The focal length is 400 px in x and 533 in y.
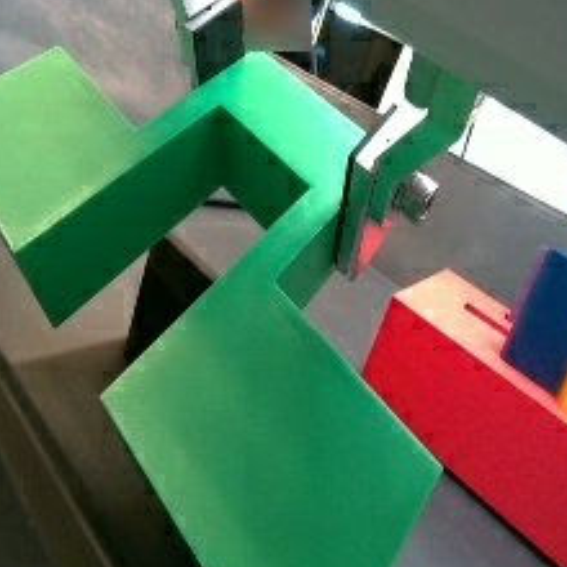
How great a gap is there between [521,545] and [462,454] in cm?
4.1

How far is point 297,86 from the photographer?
0.147 m

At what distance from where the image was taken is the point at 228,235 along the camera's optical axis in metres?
0.383

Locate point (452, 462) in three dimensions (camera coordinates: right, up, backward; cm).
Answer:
(9.5, -7.6, -23.4)

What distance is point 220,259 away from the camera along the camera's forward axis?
328 millimetres

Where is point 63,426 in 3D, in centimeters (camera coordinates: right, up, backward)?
(-7.2, -3.5, -12.8)

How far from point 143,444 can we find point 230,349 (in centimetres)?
2.5

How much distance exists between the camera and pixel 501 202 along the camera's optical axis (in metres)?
0.498

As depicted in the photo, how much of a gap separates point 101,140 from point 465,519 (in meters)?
0.214

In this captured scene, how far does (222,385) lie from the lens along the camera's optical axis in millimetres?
91

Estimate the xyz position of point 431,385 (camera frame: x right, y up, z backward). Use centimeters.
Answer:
(8.5, -4.4, -23.7)

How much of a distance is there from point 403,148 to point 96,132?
0.311ft

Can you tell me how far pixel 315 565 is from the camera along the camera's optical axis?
0.077 metres

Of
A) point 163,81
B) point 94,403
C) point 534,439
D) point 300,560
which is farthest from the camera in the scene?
point 163,81

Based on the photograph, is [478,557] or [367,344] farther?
[367,344]

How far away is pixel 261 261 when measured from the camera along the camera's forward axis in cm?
10.8

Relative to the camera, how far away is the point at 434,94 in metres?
0.094

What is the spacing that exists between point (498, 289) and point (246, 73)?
17.38 inches

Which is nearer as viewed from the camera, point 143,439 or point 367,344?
point 143,439

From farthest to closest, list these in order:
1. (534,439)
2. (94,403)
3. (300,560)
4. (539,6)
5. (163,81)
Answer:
1. (163,81)
2. (534,439)
3. (94,403)
4. (300,560)
5. (539,6)

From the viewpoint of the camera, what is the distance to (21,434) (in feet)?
0.263

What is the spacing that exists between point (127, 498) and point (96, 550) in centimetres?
5.4

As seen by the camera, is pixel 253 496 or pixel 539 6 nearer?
pixel 539 6
